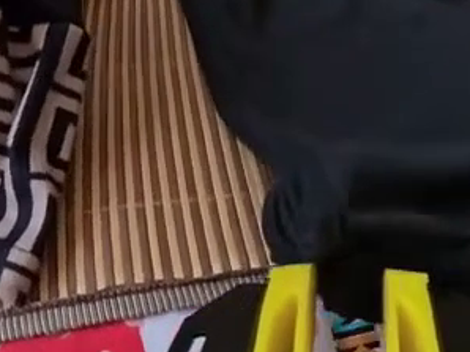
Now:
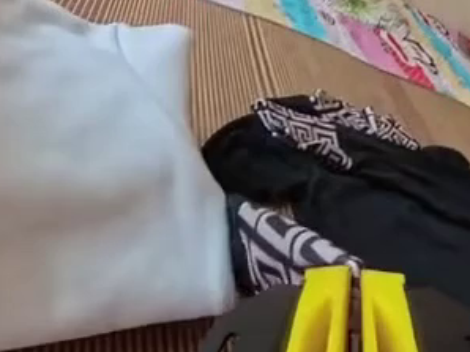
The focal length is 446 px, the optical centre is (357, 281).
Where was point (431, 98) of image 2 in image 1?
out of view
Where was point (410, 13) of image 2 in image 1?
out of view
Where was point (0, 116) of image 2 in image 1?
out of view
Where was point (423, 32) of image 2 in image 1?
out of view
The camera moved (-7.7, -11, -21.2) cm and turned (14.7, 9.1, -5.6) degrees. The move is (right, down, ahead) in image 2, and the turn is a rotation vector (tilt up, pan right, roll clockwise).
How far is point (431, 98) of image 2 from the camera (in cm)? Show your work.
In image 1: out of view, so can't triangulate
Depth by eye ≈ 113.4 cm
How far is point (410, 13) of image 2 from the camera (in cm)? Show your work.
In image 1: out of view, so can't triangulate
Depth by eye ≈ 160.0 cm
